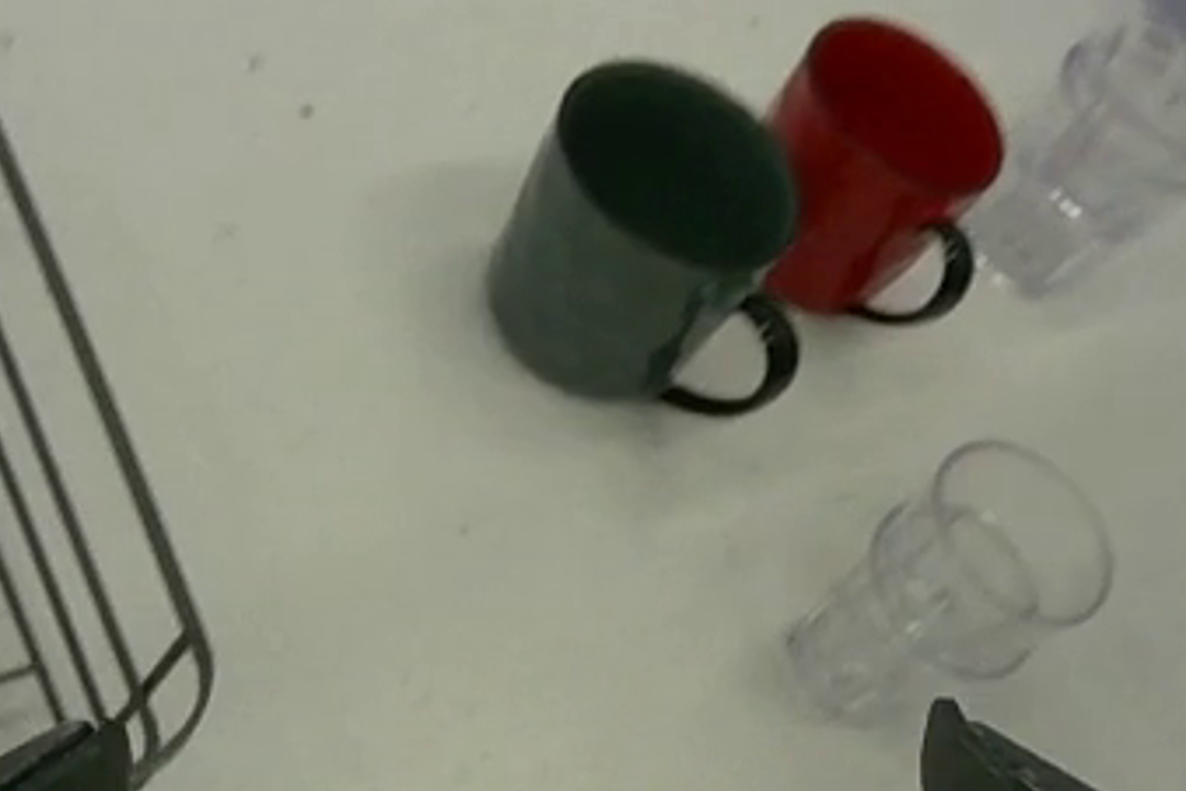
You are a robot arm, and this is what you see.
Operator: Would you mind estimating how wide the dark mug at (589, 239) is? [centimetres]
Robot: I'd put it at 9.0 cm.
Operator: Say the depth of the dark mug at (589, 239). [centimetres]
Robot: The dark mug at (589, 239) sits about 43.7 cm away.
